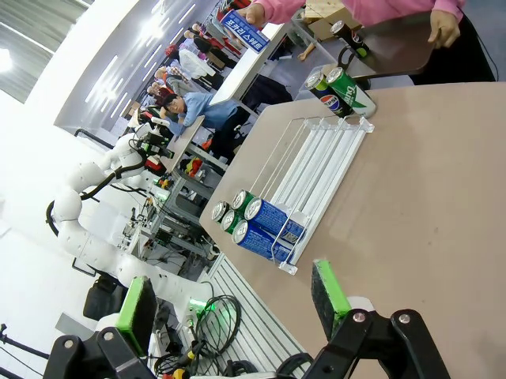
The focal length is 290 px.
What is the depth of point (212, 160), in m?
2.85
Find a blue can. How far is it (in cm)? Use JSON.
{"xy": [250, 237], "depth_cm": 55.9}
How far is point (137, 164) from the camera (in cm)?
110.7
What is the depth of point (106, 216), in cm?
260.6
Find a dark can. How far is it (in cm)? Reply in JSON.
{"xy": [315, 83], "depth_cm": 65.0}
